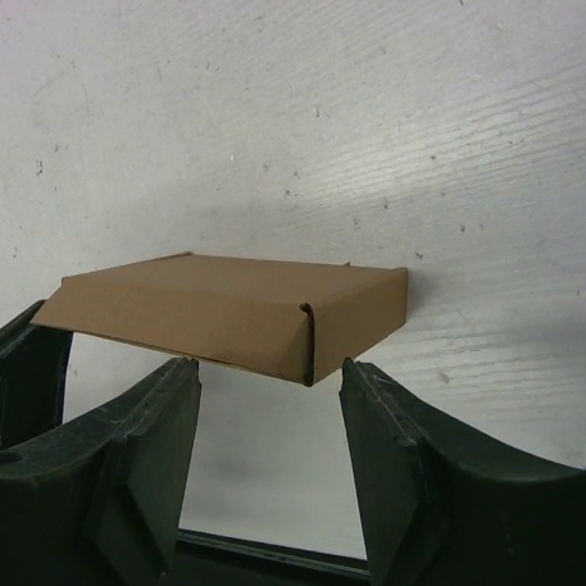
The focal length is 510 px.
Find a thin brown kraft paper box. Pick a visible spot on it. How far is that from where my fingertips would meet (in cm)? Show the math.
Where the fingertips would meet: pixel (261, 340), depth ≈ 14.9 cm
Thin brown kraft paper box: pixel (284, 319), depth ≈ 15.6 cm
Ahead = object depth - fingertip depth = 15.6 - 14.9 = 0.7 cm
Right of the fingertips ≈ 0.7 cm
Down from the fingertips ≈ -0.5 cm
Total distance = sqrt(ahead^2 + right^2 + down^2) = sqrt(0.7^2 + 0.7^2 + (-0.5)^2) = 1.1 cm
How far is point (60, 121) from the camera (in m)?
0.339
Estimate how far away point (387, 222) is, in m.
0.220
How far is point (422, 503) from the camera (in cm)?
6.7
